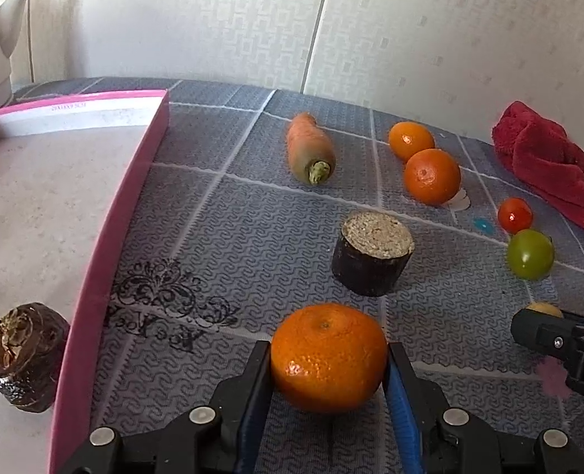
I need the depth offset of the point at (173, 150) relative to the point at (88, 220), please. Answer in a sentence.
With the point at (88, 220) set to zero depth, the point at (173, 150) sits at 62 mm.

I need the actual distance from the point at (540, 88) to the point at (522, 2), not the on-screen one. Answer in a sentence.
The segment joining the point at (540, 88) and the point at (522, 2) has a length of 110 mm.

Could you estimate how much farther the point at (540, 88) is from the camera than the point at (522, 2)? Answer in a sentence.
The camera's distance to the point at (540, 88) is greater than its distance to the point at (522, 2) by 60 mm.

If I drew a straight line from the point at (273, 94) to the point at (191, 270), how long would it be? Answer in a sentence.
In the real scene, the point at (273, 94) and the point at (191, 270) are separated by 237 mm, point to point.

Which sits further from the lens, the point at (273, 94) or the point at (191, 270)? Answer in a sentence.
Measured from the camera, the farther of the point at (191, 270) and the point at (273, 94) is the point at (273, 94).

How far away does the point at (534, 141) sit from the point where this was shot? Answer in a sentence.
The point at (534, 141) lies at roughly 249 mm from the camera.

